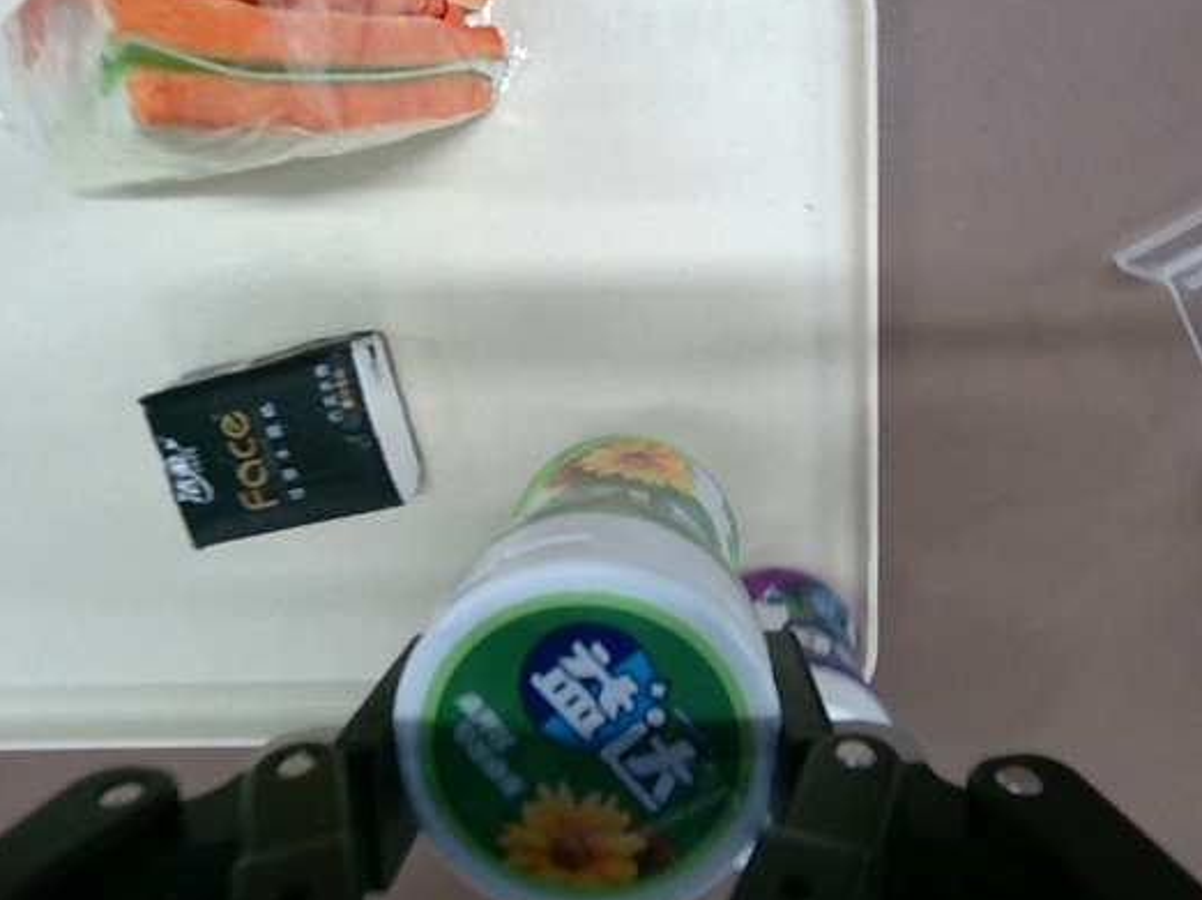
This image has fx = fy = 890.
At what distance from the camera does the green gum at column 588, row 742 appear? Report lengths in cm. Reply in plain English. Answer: 12.0 cm from the camera.
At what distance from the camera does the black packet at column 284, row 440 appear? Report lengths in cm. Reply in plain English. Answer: 26.9 cm from the camera.
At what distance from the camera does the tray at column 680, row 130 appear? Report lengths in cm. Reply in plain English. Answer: 27.3 cm from the camera.
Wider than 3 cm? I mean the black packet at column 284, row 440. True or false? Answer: True
